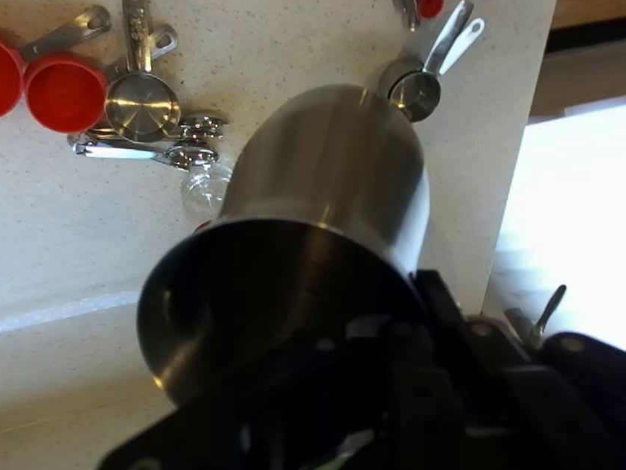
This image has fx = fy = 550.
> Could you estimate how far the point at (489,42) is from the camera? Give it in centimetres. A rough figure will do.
56cm
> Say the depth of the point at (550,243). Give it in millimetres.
1026mm
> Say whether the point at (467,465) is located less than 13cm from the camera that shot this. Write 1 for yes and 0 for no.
1
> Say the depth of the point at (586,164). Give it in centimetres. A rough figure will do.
123cm
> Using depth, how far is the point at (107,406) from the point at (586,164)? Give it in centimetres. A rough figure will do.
109cm
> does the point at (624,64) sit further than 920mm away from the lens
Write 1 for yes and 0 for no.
1
